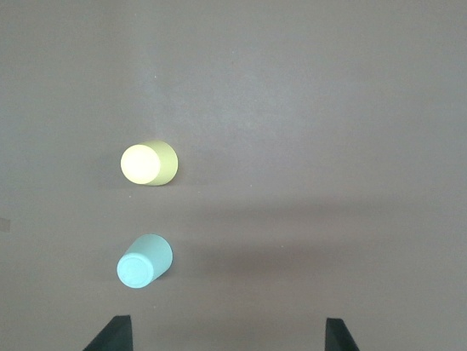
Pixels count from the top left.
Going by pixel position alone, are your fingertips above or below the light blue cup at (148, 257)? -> Below
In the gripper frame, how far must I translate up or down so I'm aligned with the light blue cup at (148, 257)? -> Down by 5.8 centimetres
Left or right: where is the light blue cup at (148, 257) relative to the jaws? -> Left
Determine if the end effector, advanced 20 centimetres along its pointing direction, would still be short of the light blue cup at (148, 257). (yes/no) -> Yes
